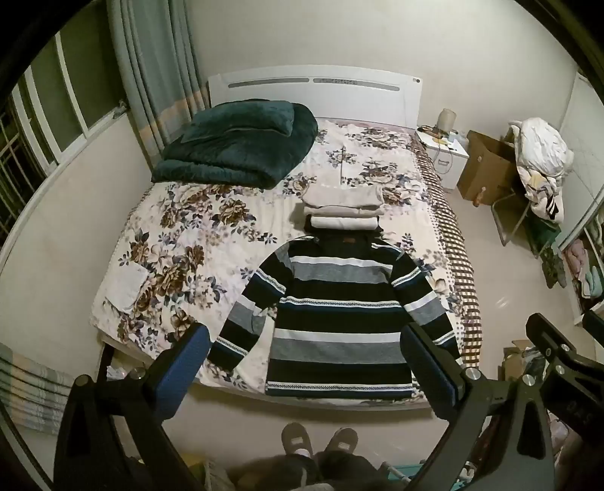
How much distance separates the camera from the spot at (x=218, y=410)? 0.840 m
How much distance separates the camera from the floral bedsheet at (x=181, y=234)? 0.918 m
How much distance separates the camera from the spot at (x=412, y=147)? 1.318 m
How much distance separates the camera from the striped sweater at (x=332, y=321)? 0.692 m
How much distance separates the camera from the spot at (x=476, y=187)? 1.536 m
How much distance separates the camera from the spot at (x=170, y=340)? 0.678 m
